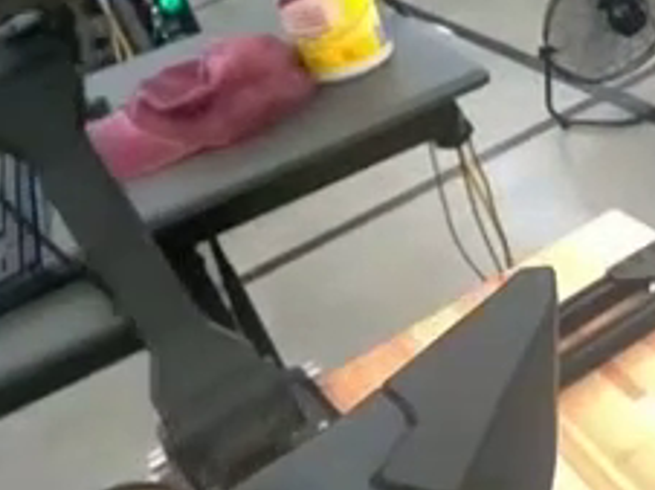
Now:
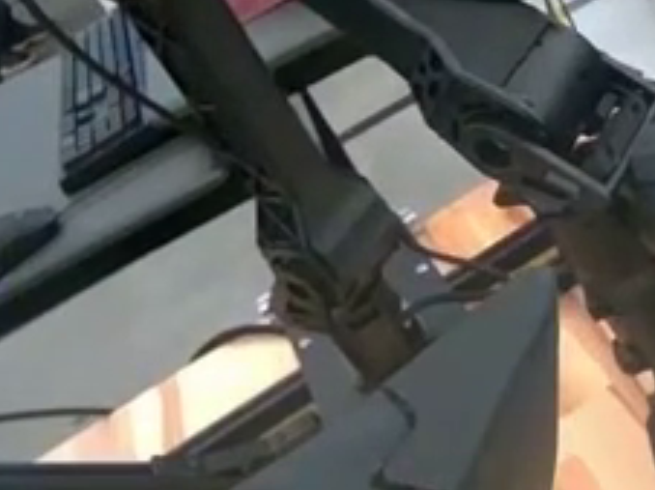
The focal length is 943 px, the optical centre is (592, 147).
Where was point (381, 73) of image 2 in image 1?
[292, 219]
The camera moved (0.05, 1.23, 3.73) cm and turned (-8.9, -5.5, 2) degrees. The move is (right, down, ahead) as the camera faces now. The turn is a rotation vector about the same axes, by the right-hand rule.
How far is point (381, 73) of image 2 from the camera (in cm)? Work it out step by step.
In image 1: (292, 219)
Lens distortion: small
Without the rotation = (292, 219) rotated by (8.9, 5.5, -2) degrees = (389, 81)
Shift in x = 389 - 381 = 8 px, too small to triangulate
Depth by eye ≈ 307.9 cm
